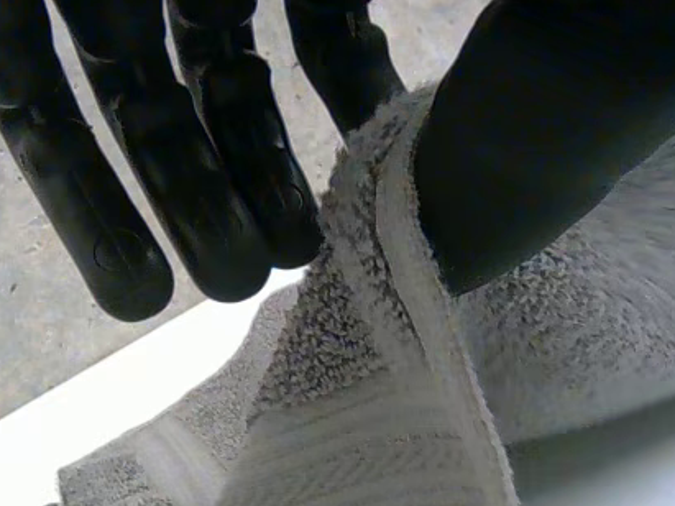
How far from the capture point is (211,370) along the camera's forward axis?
0.466 m

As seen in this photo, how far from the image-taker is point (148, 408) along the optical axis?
0.446 m

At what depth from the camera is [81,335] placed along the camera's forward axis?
23.44 inches

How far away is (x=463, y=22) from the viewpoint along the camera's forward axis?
76.5 cm

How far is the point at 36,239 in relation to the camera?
1.877 ft

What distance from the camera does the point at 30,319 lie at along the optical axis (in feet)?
1.882

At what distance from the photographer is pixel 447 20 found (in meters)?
0.754

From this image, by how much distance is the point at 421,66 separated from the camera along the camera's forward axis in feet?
2.439

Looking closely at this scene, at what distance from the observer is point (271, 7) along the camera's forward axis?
2.156 feet
